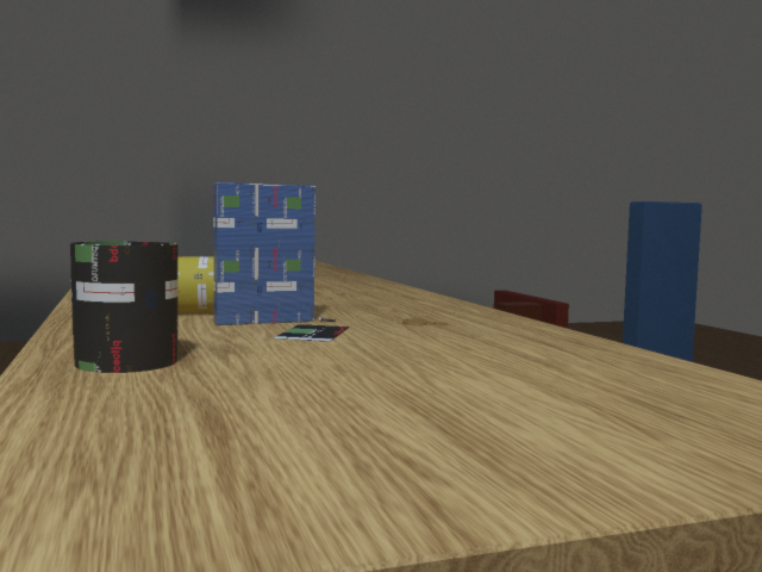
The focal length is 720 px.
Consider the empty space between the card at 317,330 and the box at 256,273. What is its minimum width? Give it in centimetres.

2.0

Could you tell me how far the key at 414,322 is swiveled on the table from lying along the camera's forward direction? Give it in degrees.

80

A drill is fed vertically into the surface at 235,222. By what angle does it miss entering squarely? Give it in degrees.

90

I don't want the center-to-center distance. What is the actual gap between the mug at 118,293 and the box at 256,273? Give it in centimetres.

12.2

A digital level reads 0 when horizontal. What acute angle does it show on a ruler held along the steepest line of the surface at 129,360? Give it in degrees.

88

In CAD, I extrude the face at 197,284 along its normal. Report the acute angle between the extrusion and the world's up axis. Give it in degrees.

83

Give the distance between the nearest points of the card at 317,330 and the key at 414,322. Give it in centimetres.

6.3

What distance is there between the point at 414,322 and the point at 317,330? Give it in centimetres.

11.1

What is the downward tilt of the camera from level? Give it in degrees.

5

